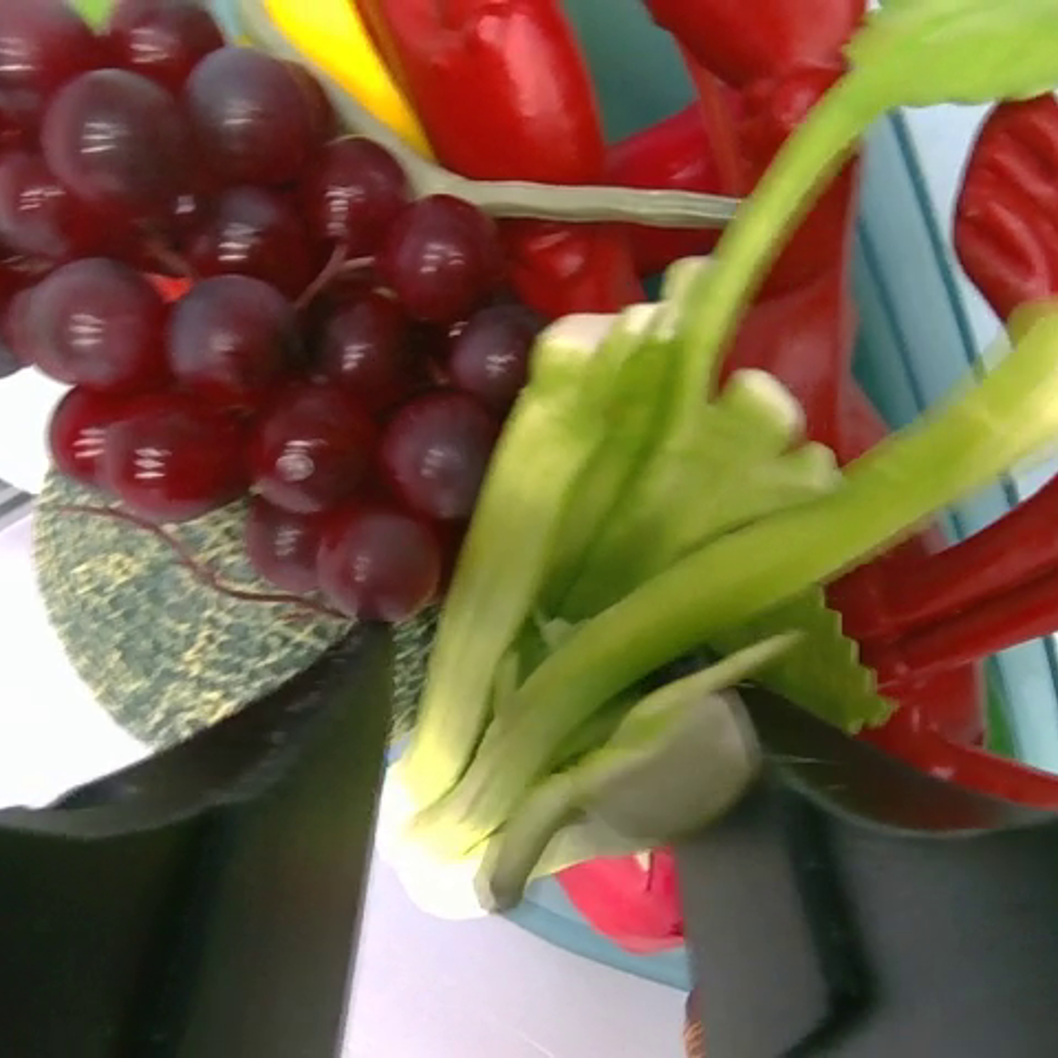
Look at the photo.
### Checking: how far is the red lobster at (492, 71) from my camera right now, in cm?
14.5 cm

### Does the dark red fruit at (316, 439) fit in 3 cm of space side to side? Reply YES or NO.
YES

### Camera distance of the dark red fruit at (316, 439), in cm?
13.2 cm

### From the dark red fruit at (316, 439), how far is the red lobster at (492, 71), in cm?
7.0 cm

